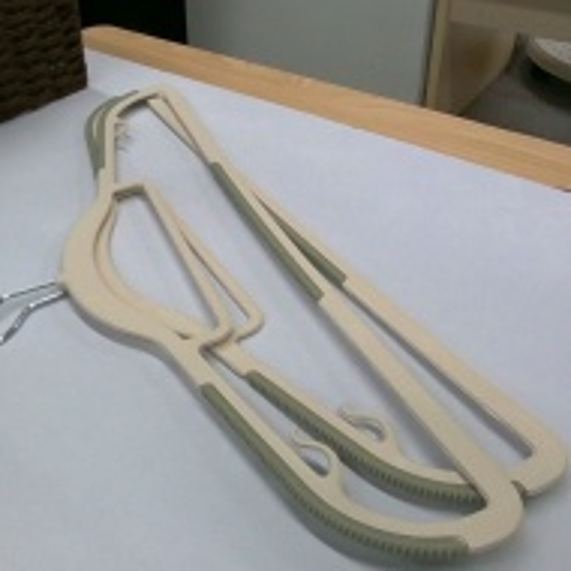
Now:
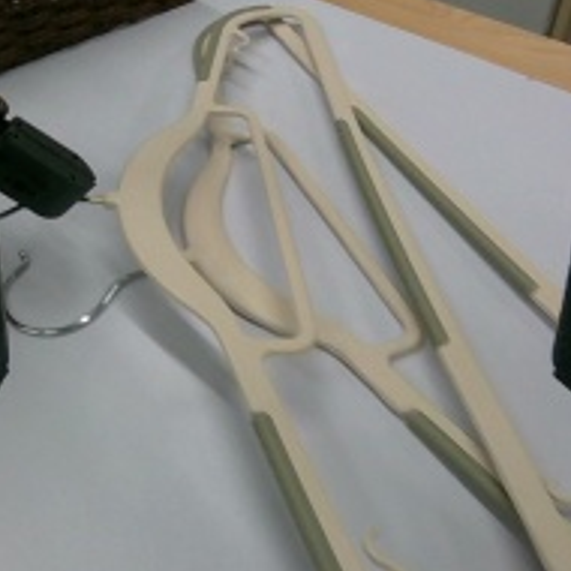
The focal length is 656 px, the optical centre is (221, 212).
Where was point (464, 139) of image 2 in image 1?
[301, 178]
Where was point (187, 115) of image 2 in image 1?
[81, 179]
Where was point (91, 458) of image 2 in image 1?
[10, 435]
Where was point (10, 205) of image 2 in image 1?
out of view
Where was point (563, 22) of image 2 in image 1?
[434, 81]
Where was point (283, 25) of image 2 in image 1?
[157, 99]
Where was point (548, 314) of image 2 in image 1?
[354, 295]
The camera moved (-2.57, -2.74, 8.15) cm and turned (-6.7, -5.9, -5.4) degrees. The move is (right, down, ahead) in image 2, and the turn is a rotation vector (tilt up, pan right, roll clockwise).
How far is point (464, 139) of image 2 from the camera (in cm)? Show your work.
Same point in image 1: (301, 178)
Lens distortion: small
Corrected for the turn = (301, 178) rotated by (6.7, 5.9, 5.4) degrees = (379, 110)
Shift in x = 379 - 464 = -85 px
Pixels from centre = 379 - 221 = 158 px
Depth = (focal length · move right - pixels from centre · move ahead) / shift = (656 · (-2.57) - 158 · 8.15) / (-85) = (-1685.92 - 1287.7) / (-85) = -2973.62 / (-85) = 35.0 cm
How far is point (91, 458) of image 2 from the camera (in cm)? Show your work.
Same point in image 1: (10, 435)
Lens distortion: small
Corrected for the turn = (10, 435) rotated by (6.7, 5.9, 5.4) degrees = (72, 331)
Shift in y = 331 - 458 = -127 px
Pixels from centre = 331 - 212 = 119 px
Depth = (focal length · move down - pixels from centre · move ahead) / shift = (656 · (-2.74) - 119 · 8.15) / (-127) = (-1797.44 - 969.85) / (-127) = -2767.29 / (-127) = 21.8 cm
